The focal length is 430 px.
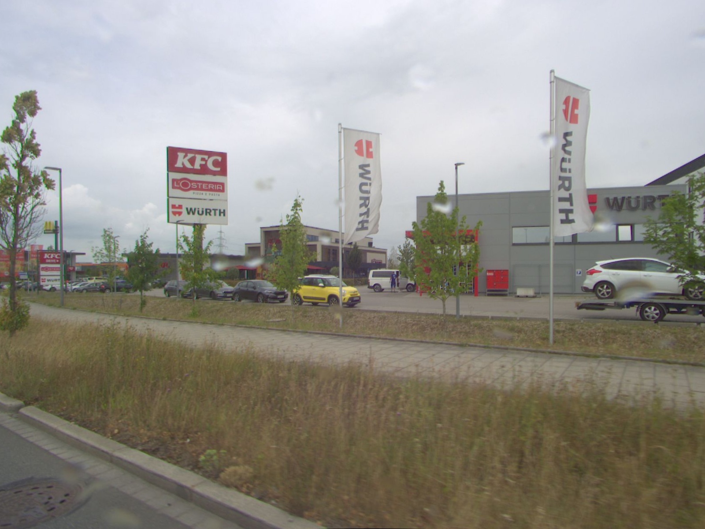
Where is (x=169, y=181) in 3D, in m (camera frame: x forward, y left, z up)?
(63.11, 26.09, 11.34)

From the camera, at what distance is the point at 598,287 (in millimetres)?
15346

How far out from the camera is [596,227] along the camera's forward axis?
1122 centimetres

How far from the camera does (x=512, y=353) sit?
7.26 meters

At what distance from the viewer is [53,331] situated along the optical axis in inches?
404

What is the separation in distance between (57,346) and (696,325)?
16840 millimetres

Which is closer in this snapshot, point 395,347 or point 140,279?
point 395,347

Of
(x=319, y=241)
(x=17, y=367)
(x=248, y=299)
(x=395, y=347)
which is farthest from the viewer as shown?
(x=319, y=241)

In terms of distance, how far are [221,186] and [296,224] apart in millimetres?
52124

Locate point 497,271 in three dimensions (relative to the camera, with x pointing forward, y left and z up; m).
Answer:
(28.03, -9.53, -0.46)

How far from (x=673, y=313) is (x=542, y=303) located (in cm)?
848

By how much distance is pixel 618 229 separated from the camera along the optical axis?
2667 centimetres

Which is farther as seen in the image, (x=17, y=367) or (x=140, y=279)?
(x=140, y=279)

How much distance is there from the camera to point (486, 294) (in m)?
28.9

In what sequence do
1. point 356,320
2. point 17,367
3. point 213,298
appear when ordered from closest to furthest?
point 17,367 → point 356,320 → point 213,298

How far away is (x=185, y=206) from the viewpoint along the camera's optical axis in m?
63.7

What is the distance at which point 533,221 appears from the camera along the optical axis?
2800 centimetres

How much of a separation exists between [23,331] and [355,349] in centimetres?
756

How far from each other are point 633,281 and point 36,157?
17750mm

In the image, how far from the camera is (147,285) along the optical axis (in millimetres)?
27966

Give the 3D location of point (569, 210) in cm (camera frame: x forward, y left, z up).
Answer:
(1135, -581, 140)

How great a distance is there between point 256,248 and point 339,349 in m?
69.5

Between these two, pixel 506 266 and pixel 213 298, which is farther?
pixel 213 298
